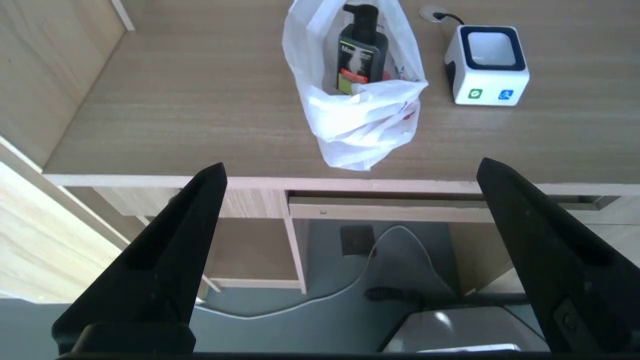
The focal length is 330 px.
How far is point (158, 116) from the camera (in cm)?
48.7
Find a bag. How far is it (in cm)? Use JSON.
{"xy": [363, 123], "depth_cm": 37.7}
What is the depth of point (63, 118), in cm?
46.8
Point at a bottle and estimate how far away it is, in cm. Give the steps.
Pixel: (363, 44)
Endpoints: (338, 49), (386, 50)
Apparent size = √((386 - 338)² + (50 - 49)²) = 48 px
True size ≈ 6.4 cm
Depth = focal length · true size / apparent size = 330 · 6.4 / 48 = 44.0 cm
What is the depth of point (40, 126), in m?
0.431
